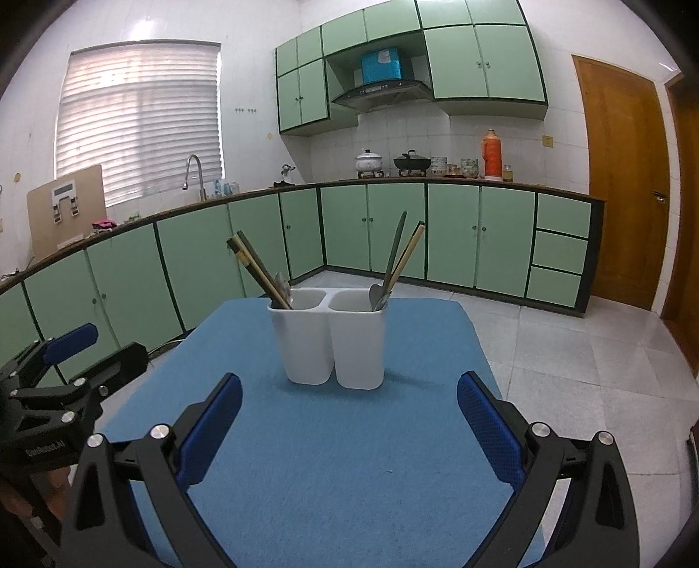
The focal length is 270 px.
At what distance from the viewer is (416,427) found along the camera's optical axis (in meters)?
0.285

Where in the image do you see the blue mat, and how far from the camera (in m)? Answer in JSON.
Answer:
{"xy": [350, 459], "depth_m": 0.253}

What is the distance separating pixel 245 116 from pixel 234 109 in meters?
0.133

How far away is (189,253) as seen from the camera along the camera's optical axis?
1351mm

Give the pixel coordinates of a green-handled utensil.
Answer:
(396,249)

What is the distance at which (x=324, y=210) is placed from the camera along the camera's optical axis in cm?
218.9

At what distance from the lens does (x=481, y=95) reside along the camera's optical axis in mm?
1196

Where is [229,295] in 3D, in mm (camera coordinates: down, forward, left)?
(-18, 1630, 778)

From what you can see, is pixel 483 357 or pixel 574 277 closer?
pixel 483 357

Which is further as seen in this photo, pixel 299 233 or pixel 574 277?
pixel 299 233

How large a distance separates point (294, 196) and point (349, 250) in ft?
2.068

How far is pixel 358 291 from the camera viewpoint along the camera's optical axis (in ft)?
1.202

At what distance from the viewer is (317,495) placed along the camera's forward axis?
0.212m

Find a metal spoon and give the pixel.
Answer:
[376,297]

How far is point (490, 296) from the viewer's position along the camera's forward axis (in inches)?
64.94

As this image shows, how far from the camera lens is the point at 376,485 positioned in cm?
21.9

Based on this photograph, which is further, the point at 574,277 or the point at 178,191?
the point at 178,191

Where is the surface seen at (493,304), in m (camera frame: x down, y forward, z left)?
(0.042, 1.592, -0.954)

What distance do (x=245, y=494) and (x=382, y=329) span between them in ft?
0.809

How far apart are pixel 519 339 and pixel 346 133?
7.778 feet

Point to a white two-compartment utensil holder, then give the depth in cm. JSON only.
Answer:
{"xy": [332, 341], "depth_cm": 33.3}
